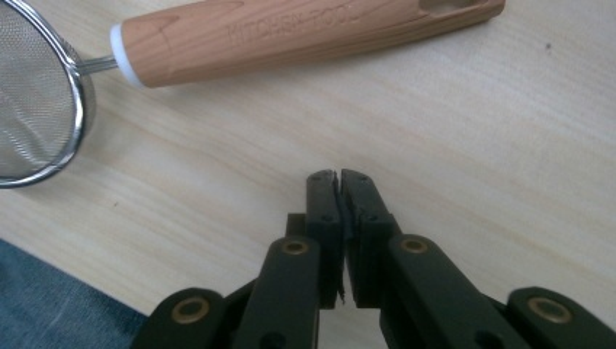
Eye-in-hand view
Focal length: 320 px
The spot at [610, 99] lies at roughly 0.111 m from the camera.
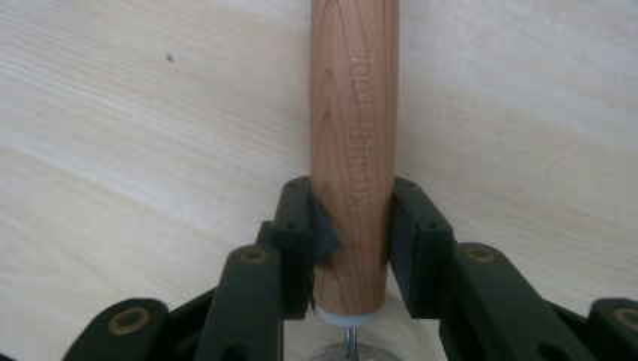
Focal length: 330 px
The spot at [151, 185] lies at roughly 0.138 m from the camera.
